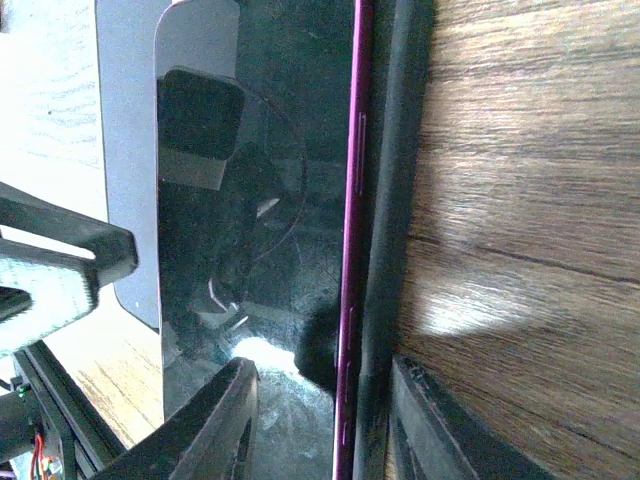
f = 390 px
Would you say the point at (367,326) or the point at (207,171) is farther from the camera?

The point at (207,171).

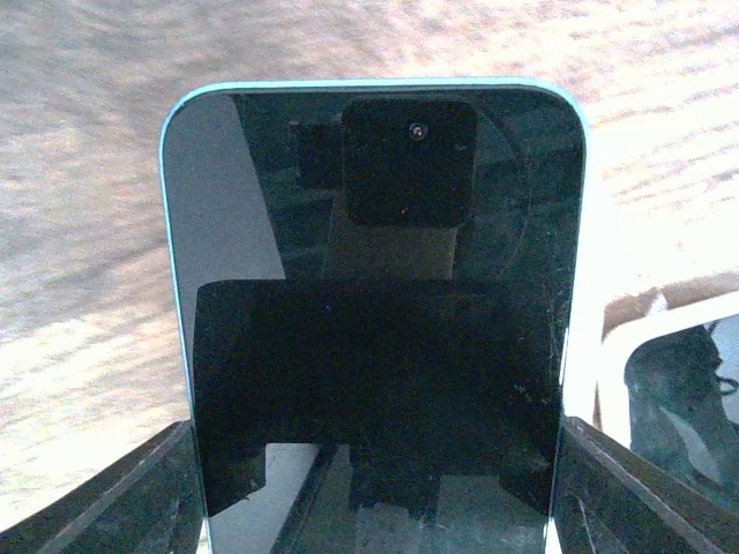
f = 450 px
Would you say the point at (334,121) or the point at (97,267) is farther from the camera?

The point at (97,267).

